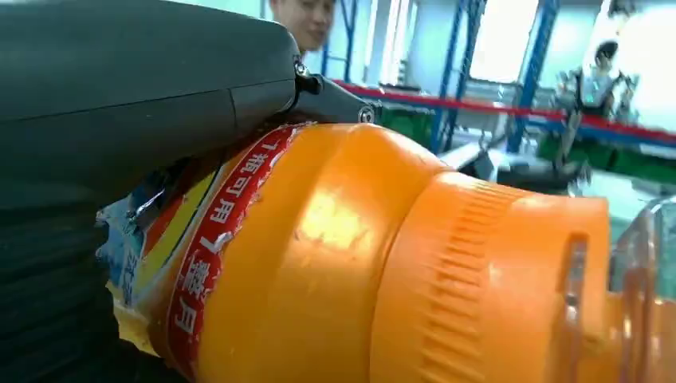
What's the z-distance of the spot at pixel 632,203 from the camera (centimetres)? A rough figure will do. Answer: Maybe 70 cm.
